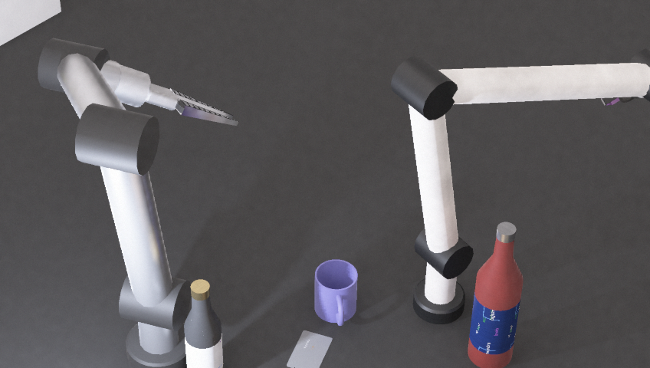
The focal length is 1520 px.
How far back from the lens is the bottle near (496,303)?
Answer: Approximately 2.47 m.
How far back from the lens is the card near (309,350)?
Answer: Approximately 2.61 m.
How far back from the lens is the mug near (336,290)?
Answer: Approximately 2.60 m.
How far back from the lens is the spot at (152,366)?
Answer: Approximately 2.54 m.
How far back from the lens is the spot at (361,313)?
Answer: Approximately 2.67 m.
